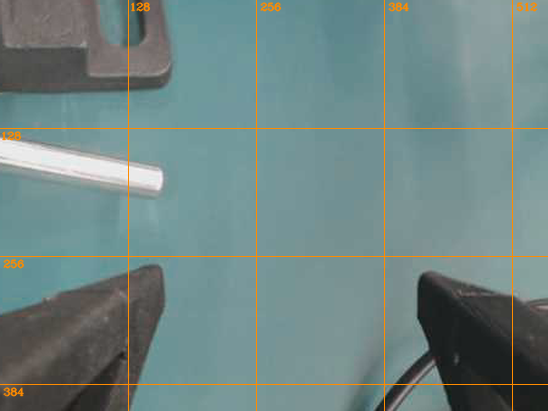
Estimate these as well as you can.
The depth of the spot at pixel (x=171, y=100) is 0.301 meters.
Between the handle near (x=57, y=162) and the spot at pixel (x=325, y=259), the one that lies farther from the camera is the spot at pixel (x=325, y=259).
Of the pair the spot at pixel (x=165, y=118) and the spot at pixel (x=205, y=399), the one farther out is the spot at pixel (x=165, y=118).
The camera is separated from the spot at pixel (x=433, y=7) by 0.361 meters.
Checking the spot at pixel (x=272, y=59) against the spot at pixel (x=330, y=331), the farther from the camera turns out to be the spot at pixel (x=272, y=59).
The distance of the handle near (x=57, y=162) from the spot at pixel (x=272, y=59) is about 0.115 meters.
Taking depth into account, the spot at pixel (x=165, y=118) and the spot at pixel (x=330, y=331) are 0.101 meters apart.
